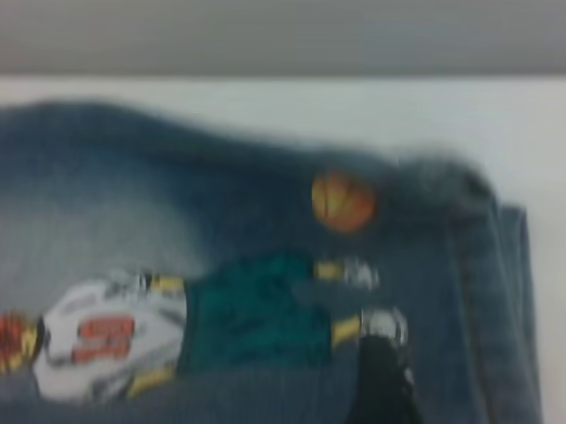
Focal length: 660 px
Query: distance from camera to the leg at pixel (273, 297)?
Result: 10.5 in.
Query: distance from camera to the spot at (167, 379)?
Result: 9.7 in.
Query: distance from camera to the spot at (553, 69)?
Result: 15.5 in.
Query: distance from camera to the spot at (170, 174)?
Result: 12.1 in.
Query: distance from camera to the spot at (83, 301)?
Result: 10.7 in.
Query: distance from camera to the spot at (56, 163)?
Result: 12.3 in.
